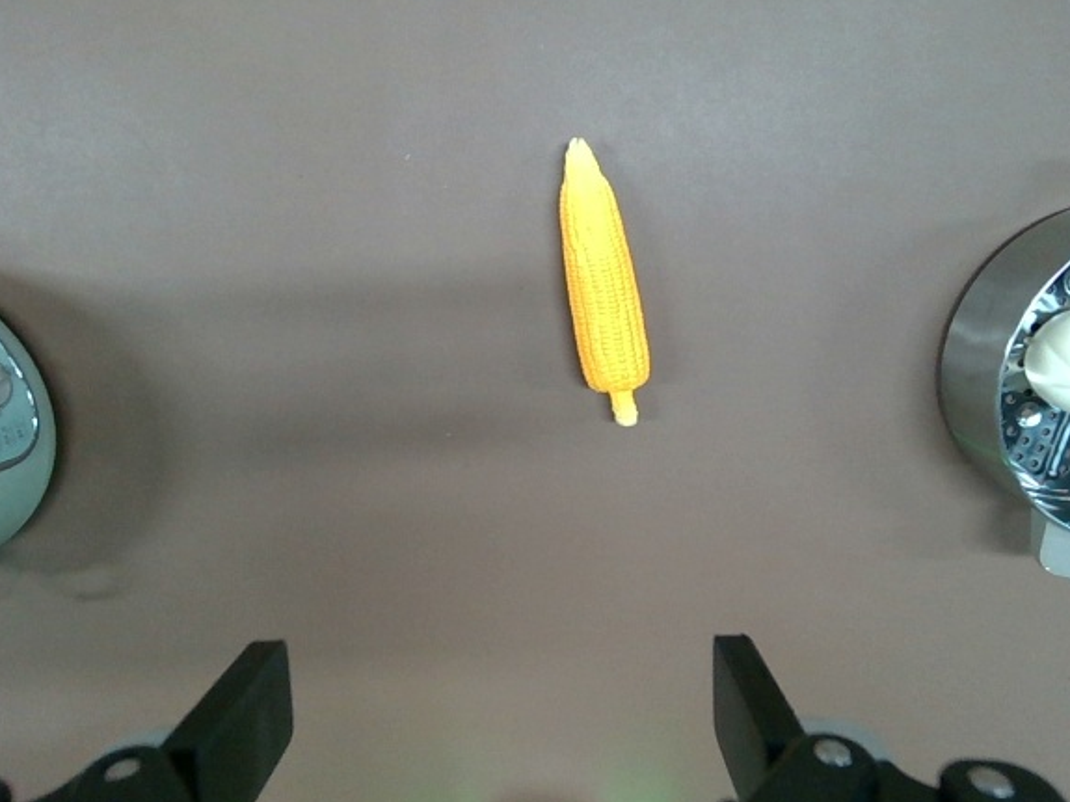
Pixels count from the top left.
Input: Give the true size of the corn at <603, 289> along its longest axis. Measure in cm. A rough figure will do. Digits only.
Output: 21
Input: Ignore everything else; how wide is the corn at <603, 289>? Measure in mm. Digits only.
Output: 49
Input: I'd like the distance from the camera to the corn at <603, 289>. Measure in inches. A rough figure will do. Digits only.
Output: 19
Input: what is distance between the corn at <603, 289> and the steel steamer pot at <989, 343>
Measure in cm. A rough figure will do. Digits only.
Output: 27
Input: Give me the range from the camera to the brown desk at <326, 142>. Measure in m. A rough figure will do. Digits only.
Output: 0.52
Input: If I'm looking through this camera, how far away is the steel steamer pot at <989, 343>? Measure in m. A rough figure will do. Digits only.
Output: 0.49
